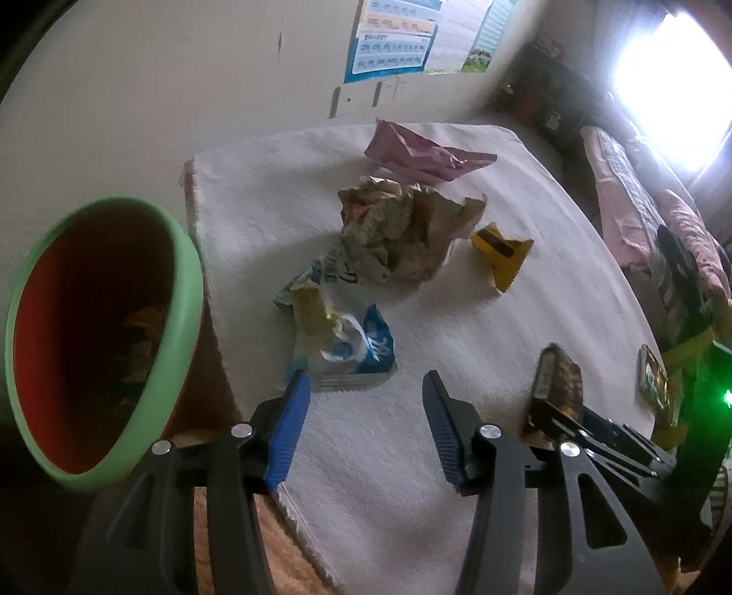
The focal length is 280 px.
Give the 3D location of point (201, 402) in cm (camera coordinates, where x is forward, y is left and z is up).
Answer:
(14.8, 10.3, -5.9)

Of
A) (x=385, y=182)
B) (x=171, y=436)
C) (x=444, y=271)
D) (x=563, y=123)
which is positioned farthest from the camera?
(x=563, y=123)

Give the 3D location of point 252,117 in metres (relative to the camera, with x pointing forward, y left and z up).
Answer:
(0.385, 0.202, 0.340)

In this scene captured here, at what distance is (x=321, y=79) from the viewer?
0.43 meters

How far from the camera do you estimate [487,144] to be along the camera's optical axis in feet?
1.16

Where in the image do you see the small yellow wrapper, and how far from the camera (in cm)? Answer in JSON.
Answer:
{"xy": [501, 250], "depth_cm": 20.9}

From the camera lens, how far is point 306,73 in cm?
39.0

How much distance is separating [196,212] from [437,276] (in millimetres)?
211

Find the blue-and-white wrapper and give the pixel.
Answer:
(341, 330)

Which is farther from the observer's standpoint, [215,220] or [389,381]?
[215,220]

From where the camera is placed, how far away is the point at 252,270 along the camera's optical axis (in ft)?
0.62

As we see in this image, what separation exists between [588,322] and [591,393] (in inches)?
3.20

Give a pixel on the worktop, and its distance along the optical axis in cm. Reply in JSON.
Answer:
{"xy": [458, 321], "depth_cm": 20.6}

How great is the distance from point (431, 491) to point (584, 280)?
0.30 meters

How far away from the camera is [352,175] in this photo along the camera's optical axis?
0.831 ft

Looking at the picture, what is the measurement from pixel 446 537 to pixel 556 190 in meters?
0.49

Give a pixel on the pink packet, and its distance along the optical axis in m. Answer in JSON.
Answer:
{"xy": [421, 154], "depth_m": 0.239}

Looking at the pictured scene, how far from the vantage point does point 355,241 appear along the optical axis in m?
0.17

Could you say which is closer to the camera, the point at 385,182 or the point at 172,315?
the point at 172,315

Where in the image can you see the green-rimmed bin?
(103, 339)

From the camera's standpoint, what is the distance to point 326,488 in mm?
138

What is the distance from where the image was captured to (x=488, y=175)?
311 millimetres

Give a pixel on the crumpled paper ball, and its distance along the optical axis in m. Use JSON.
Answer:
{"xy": [403, 229], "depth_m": 0.159}
